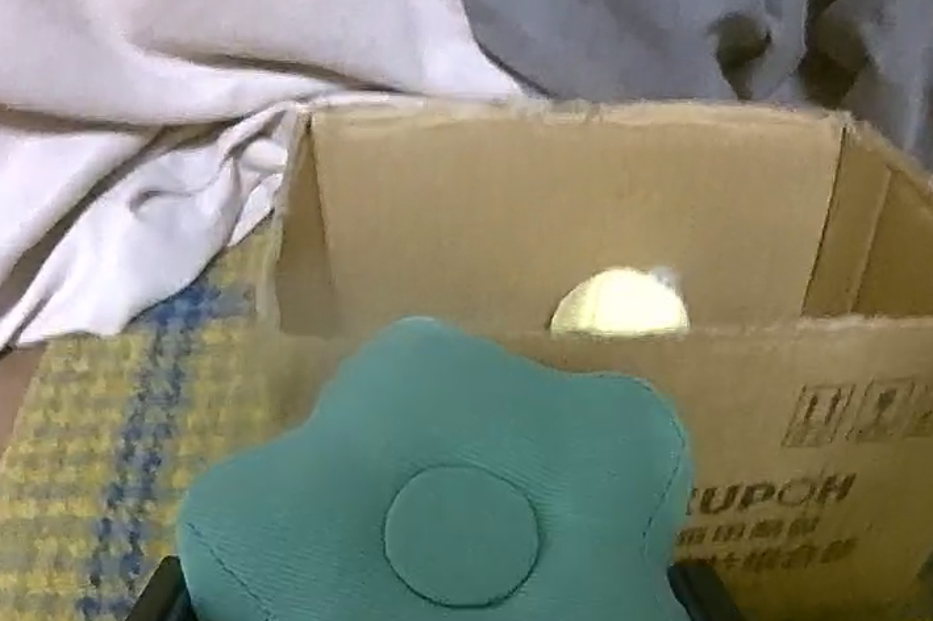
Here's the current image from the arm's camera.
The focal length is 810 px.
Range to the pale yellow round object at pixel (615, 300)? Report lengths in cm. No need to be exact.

Approximately 32 centimeters.

